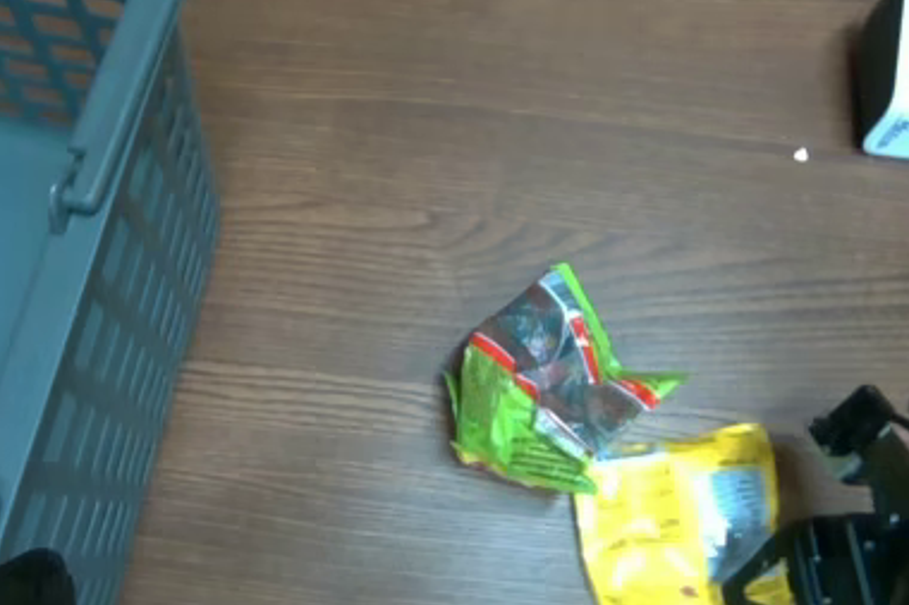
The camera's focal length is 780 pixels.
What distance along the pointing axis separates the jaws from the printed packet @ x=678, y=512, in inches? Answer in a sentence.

Only counting the approach direction, the printed packet @ x=678, y=512 is forward of the fingertip plane by 12.5 inches.

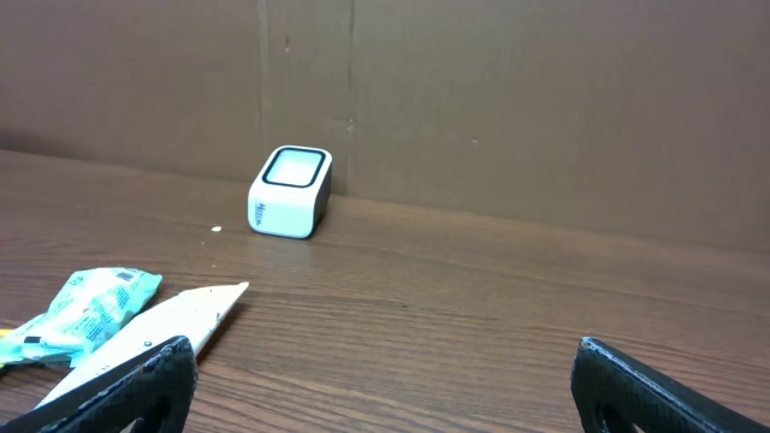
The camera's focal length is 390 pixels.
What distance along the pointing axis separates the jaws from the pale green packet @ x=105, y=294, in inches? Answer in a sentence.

Only counting the approach direction, the pale green packet @ x=105, y=294 is forward of the fingertip plane by 8.0 inches.

